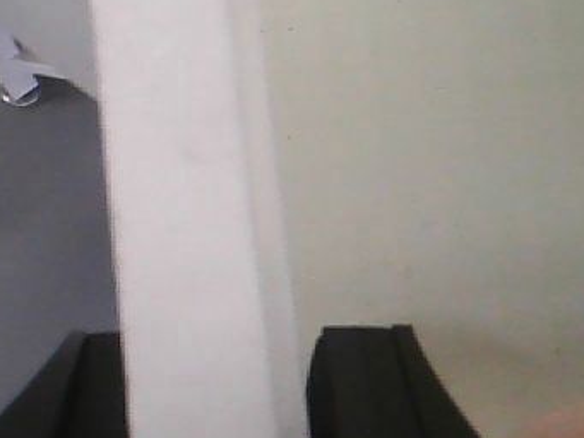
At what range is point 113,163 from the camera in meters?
0.09

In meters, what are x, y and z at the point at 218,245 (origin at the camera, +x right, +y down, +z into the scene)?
(-0.007, 0.003, 0.085)

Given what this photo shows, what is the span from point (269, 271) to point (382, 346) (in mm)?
25

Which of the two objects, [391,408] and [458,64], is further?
[458,64]

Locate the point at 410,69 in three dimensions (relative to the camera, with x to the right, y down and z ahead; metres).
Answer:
(0.045, -0.057, 0.324)

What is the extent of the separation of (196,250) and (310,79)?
0.798 feet

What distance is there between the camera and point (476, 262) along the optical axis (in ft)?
1.05

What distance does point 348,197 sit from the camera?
12.50 inches

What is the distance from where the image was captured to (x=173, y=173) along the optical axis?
86 mm

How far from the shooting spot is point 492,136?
0.33 meters

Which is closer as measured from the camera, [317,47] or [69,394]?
[69,394]

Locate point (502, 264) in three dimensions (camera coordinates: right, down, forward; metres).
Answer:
(0.077, 0.016, 0.320)

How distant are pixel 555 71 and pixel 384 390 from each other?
0.876ft

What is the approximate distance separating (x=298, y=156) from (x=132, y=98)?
232 millimetres

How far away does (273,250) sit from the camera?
8.8 centimetres

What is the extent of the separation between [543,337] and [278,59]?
0.14 m

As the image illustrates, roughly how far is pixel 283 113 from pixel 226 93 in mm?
235

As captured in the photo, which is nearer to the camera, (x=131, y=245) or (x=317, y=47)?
(x=131, y=245)

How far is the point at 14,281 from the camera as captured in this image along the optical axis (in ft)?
3.68

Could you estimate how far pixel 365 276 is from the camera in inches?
12.30

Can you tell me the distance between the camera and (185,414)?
0.08 m
